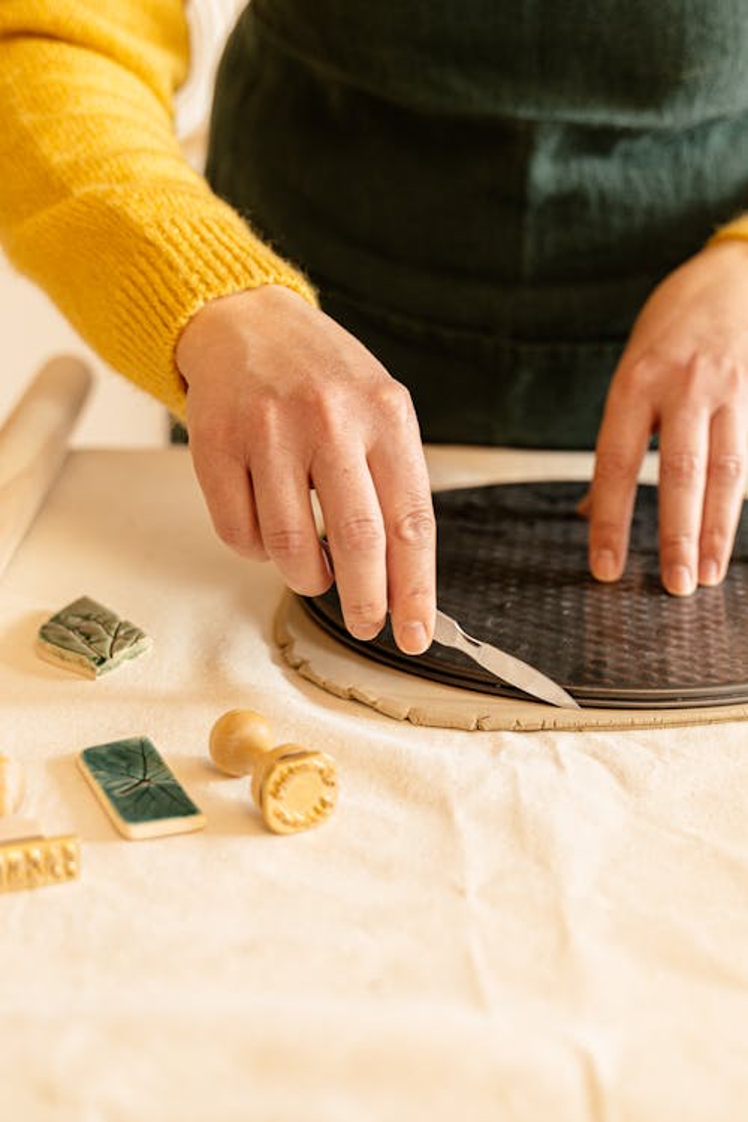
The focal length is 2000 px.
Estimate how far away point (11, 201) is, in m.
0.94
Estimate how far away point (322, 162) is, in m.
1.06
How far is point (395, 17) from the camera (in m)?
0.99
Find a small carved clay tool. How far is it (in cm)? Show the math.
Location: (491, 657)
Endpoints: (320, 543), (578, 708)
Span in the image = √((578 - 320)² + (708 - 543)²) = 306 px
Actual span ≈ 12.3 cm
Distance = focal length · actual span / span in the image = 2000 · 12.3 / 306 = 80.4 cm
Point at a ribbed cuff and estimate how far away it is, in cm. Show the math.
Location: (187, 290)
Endpoints: (117, 367), (246, 226)
Span in the image = √((246 - 117)² + (367 - 226)²) = 191 px
Actual span ≈ 8.2 cm
Distance = focal length · actual span / span in the image = 2000 · 8.2 / 191 = 85.9 cm
